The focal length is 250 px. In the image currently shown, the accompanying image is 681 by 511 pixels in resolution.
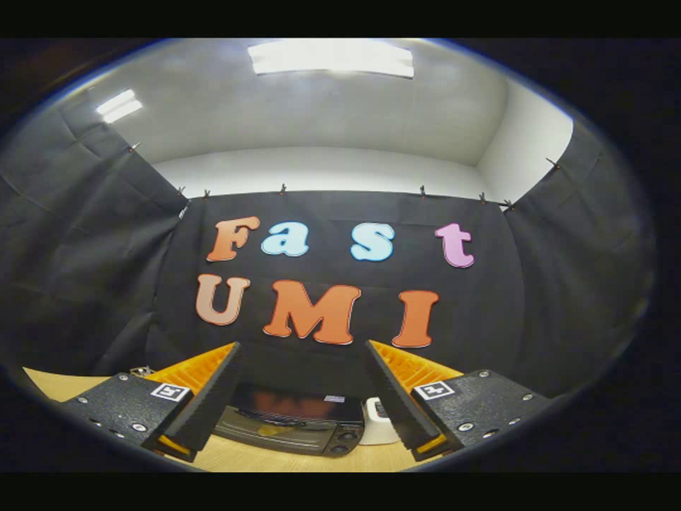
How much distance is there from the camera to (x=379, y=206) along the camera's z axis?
900 millimetres

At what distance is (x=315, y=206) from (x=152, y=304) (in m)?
0.875

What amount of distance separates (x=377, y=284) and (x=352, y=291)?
9.4 centimetres

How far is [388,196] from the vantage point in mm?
912

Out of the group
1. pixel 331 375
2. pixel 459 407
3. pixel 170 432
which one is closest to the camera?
pixel 170 432

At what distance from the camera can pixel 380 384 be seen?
113 millimetres

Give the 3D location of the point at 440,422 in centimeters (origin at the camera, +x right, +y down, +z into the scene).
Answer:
(4.3, 5.4, 6.0)

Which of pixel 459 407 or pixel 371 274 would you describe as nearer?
pixel 459 407

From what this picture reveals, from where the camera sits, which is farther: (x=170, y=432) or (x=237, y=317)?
(x=237, y=317)

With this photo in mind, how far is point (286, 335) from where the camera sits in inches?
30.30

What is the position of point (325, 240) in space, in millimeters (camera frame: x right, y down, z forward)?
(-53, -50, 868)

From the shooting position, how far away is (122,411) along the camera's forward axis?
0.037 metres

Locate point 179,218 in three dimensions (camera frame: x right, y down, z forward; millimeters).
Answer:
(-789, -237, 984)

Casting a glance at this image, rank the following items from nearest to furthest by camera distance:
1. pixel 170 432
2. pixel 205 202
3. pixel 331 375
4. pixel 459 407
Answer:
pixel 170 432
pixel 459 407
pixel 331 375
pixel 205 202

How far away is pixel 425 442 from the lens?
6.0 centimetres

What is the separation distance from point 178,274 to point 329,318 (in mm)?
702

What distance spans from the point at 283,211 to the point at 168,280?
62.0 centimetres

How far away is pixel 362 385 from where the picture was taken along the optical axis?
0.694 meters

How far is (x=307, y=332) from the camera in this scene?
0.767 metres

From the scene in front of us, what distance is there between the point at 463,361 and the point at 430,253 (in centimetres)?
41.4

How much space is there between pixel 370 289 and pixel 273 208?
49.8cm

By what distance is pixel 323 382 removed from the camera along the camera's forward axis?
70.8 cm

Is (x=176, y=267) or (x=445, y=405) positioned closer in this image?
(x=445, y=405)
